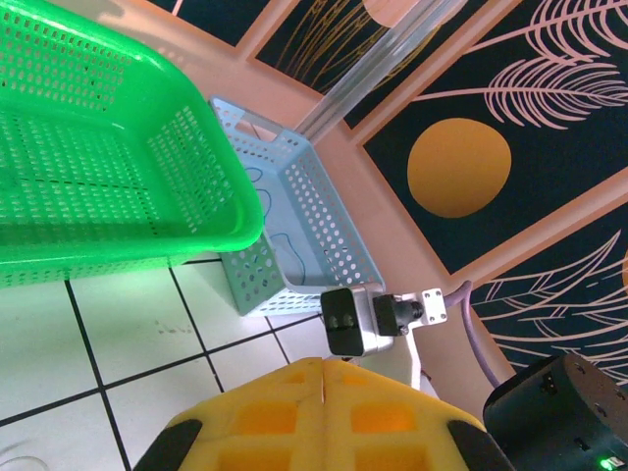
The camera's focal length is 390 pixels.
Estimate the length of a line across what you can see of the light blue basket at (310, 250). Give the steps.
True span ≈ 30.0 cm
Edge pixels: (228, 103), (317, 310)
Span in pixels = sqrt((317 - 228)^2 + (310 - 103)^2) = 225 px
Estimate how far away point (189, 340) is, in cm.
36.6
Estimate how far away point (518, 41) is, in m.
0.628
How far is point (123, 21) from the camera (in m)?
0.466
